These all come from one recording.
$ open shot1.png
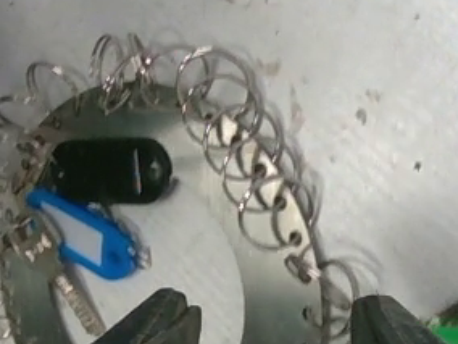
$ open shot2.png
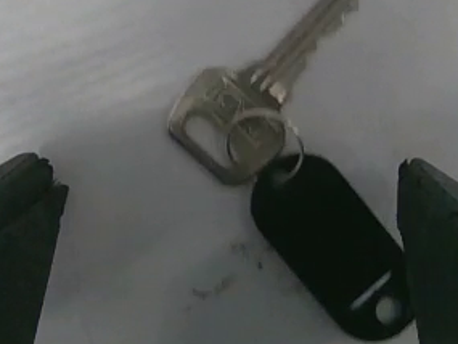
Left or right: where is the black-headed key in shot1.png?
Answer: left
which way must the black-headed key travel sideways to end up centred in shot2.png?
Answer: left
